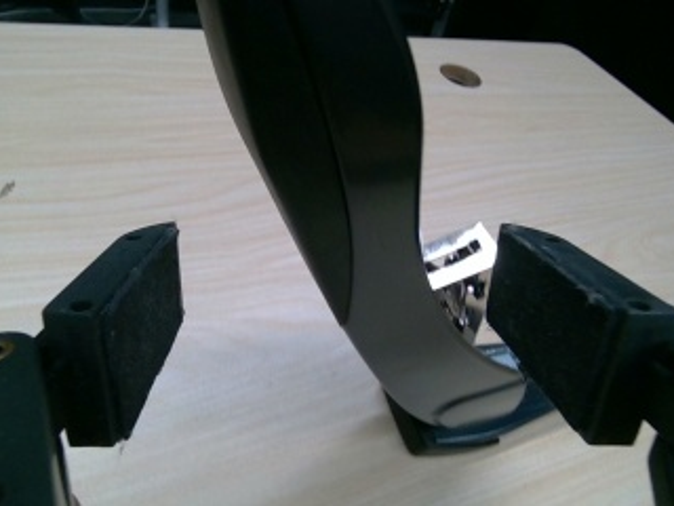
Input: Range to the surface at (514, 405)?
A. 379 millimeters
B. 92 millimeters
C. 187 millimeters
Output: C. 187 millimeters
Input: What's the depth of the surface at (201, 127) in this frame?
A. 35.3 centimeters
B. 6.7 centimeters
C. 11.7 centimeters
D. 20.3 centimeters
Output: A. 35.3 centimeters
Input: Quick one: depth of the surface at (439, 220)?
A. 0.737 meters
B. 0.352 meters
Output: B. 0.352 meters
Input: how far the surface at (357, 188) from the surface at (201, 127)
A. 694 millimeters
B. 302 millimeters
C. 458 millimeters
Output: B. 302 millimeters
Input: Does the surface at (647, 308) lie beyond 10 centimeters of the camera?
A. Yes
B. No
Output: B. No
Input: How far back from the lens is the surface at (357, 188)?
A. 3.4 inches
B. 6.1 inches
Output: A. 3.4 inches
